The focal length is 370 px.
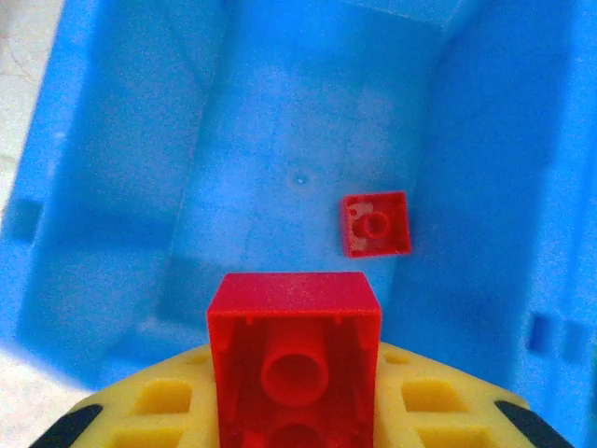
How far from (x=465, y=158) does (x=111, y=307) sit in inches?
6.12

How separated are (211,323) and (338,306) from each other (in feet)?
0.074

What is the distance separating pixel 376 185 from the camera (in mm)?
208

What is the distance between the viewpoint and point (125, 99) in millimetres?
121

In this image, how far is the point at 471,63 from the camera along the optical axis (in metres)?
0.162

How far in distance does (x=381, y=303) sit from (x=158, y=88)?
0.511 feet

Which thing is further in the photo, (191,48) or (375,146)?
(375,146)

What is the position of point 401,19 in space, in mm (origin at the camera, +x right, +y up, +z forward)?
(63, 120, 211)

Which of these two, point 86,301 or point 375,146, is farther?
point 375,146

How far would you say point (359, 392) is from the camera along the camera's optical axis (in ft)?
0.218

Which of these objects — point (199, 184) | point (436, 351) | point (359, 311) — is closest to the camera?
point (359, 311)

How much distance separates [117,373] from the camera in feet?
0.480

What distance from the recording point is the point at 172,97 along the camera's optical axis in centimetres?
15.9

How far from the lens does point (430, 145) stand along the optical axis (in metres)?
0.193

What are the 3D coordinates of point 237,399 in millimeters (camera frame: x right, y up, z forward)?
(-10, -32, 66)

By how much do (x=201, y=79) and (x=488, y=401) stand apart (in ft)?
0.617

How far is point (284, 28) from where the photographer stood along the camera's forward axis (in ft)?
0.694
